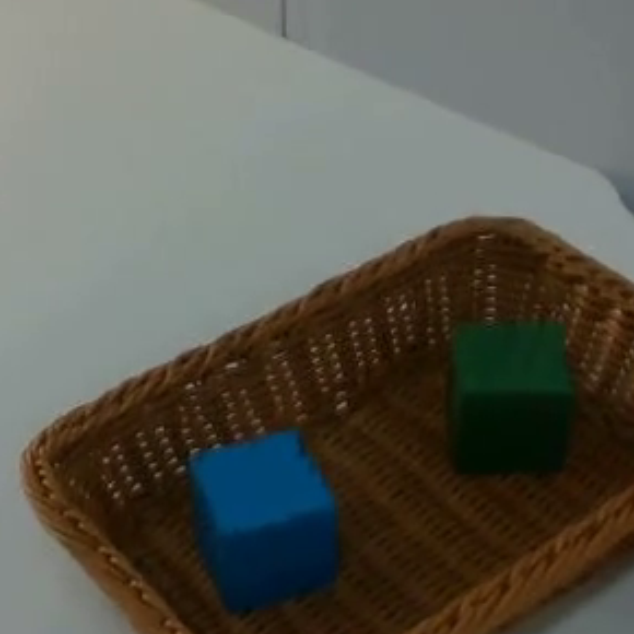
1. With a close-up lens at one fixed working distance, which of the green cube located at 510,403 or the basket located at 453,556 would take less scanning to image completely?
The green cube.
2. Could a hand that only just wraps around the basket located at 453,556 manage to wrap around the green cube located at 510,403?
Yes.
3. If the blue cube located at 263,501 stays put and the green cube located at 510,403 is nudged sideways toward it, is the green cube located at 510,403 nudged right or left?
Left.
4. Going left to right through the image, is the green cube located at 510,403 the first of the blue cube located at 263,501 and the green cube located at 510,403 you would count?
No.
